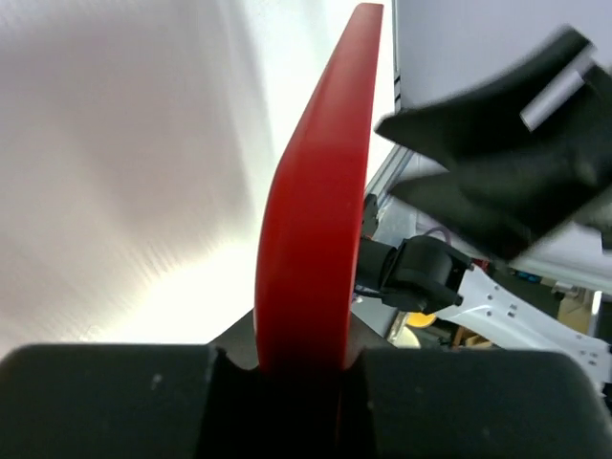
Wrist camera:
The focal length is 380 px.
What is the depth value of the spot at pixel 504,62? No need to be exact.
0.53 meters
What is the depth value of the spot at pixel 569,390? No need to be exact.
0.03 meters
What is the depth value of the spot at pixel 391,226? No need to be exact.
0.67 meters
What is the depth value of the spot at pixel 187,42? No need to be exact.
0.22 meters
